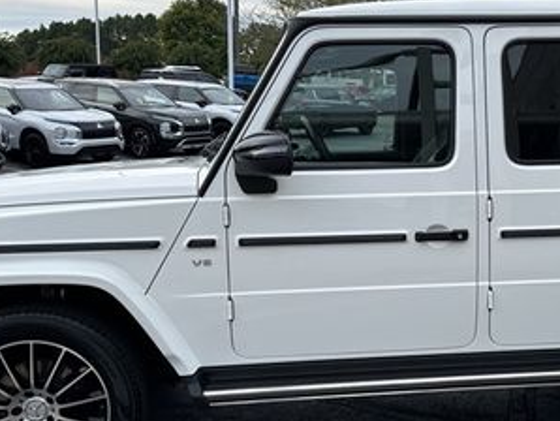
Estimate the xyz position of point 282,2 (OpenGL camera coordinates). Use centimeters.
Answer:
(18, 952, -4274)

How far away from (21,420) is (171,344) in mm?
738

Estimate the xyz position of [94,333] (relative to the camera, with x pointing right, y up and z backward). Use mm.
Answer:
(-767, -517, -3991)

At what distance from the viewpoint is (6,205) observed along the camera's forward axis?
404 cm

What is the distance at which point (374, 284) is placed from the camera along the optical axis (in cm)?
394

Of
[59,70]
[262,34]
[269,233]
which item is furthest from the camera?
[262,34]

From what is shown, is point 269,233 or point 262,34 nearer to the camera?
point 269,233

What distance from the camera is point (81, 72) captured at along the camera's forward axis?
35.4m

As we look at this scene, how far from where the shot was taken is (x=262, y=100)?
393cm

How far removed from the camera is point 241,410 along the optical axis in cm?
528

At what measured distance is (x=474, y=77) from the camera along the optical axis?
12.9 feet

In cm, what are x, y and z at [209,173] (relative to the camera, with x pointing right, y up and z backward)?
(-29, 15, -393)

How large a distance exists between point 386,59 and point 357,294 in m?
1.02

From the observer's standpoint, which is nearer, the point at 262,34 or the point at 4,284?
the point at 4,284

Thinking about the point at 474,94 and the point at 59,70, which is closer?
the point at 474,94

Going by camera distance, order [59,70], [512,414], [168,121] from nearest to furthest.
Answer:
[512,414] < [168,121] < [59,70]

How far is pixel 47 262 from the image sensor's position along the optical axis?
12.9ft

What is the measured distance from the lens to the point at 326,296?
395cm

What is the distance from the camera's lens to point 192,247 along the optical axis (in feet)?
12.9

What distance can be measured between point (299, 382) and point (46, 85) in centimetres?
1657

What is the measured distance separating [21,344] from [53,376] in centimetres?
19

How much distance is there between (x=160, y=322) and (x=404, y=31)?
162 cm

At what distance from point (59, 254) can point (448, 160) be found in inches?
65.8
